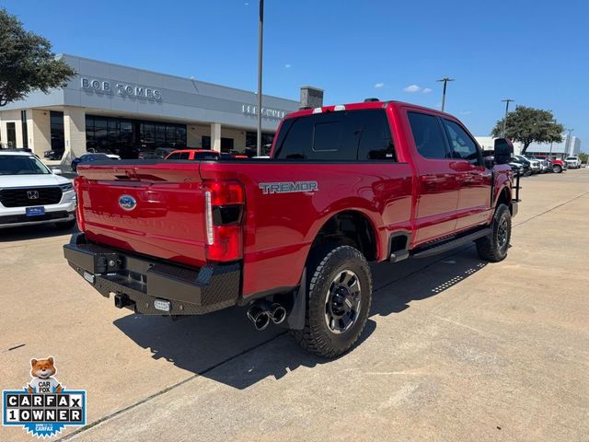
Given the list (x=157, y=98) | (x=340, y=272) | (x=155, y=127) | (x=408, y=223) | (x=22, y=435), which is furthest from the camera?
(x=155, y=127)

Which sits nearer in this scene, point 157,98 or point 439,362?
point 439,362

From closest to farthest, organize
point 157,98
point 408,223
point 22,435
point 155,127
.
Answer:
point 22,435, point 408,223, point 157,98, point 155,127

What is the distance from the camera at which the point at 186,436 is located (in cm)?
254

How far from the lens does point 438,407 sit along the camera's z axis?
2.86 metres

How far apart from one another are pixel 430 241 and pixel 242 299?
2.82 metres

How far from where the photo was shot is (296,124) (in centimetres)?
514

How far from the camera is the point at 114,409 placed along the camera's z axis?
281cm

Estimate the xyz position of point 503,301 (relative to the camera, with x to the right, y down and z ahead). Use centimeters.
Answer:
(243, 93, 498)

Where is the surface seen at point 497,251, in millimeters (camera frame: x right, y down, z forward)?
(3221, 489, 6812)

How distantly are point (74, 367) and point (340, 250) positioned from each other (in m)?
2.25

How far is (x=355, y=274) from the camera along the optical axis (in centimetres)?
356

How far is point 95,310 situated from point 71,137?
29343 millimetres

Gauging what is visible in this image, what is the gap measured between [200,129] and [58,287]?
135 feet

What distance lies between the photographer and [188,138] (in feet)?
144

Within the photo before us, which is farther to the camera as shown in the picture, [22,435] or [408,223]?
[408,223]

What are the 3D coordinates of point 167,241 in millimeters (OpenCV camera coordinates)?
(-849, 139, 2879)

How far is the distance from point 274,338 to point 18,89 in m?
20.5

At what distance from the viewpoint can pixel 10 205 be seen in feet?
24.8

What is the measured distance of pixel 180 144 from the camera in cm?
4341

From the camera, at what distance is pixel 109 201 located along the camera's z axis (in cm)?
337

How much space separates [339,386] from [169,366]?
52.9 inches

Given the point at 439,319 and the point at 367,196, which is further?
the point at 439,319
